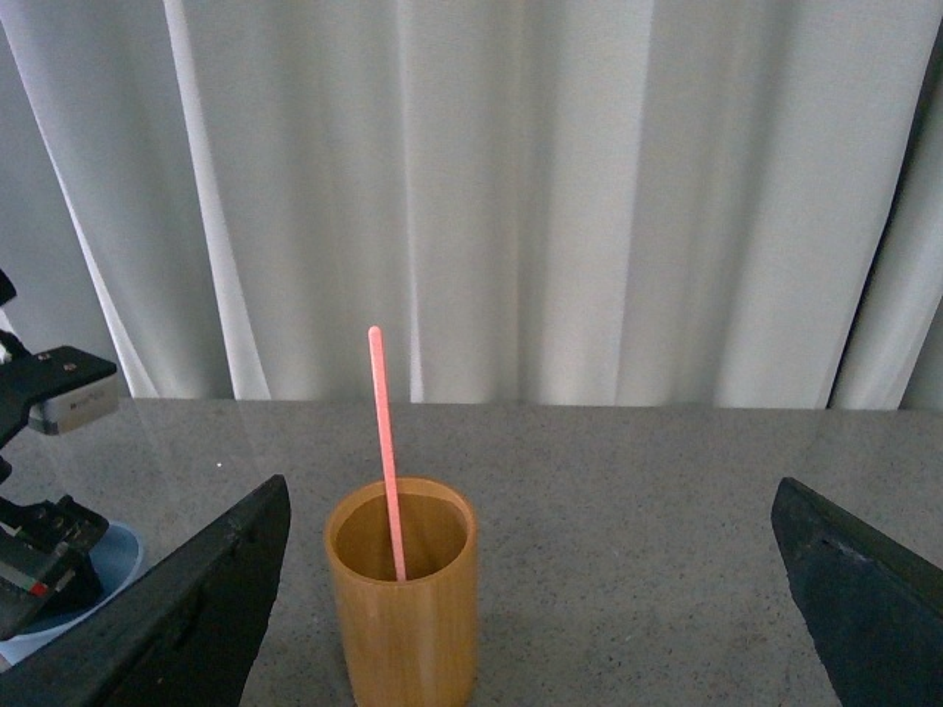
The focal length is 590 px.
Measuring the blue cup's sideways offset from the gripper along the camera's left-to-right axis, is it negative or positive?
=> Negative
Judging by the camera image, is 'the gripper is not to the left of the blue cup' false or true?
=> True
